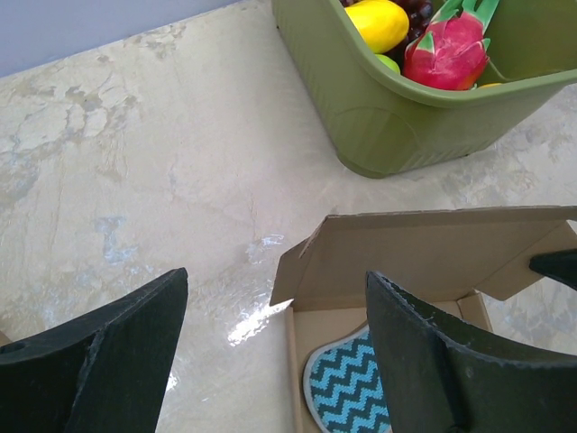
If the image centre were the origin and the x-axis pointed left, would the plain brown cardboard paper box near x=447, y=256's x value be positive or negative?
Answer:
negative
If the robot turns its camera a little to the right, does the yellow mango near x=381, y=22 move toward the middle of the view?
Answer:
yes
